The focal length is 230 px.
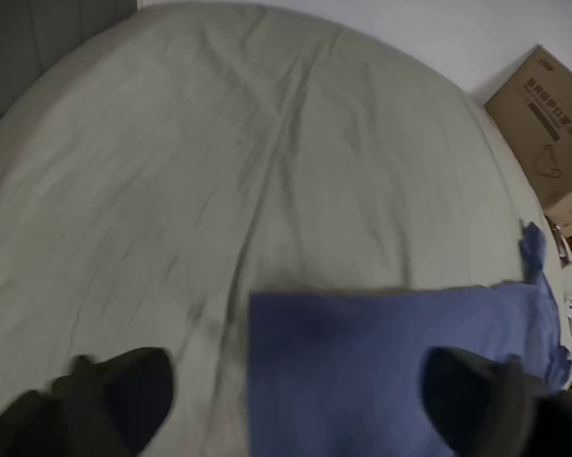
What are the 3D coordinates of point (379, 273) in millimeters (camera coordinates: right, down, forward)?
(75, 35, 172)

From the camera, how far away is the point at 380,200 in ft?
0.672

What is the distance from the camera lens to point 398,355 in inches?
5.68

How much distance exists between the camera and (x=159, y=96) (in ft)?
0.653

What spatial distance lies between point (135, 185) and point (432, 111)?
490 millimetres

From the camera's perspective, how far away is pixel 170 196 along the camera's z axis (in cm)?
15.7

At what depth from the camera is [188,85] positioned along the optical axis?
21.5cm

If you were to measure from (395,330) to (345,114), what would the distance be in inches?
9.46

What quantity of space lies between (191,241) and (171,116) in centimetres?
13.3

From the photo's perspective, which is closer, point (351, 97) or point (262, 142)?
point (262, 142)

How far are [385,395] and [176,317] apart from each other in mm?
156

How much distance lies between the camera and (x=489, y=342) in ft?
0.561

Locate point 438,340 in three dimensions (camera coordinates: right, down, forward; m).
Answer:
(0.134, 0.097, 0.157)

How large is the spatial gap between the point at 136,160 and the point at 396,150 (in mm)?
274

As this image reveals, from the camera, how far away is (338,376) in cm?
13.0

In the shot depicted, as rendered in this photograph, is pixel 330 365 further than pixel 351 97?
No

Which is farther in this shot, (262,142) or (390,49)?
(390,49)

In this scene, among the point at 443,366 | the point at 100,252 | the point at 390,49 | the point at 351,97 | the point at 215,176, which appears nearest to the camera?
the point at 443,366

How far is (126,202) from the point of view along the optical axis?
14.7 centimetres

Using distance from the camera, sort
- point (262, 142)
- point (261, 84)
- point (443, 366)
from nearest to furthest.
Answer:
1. point (443, 366)
2. point (262, 142)
3. point (261, 84)

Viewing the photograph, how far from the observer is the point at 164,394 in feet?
0.215

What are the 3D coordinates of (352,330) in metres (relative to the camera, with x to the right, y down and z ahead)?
(0.046, 0.071, 0.146)

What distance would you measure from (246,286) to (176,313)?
0.049 m
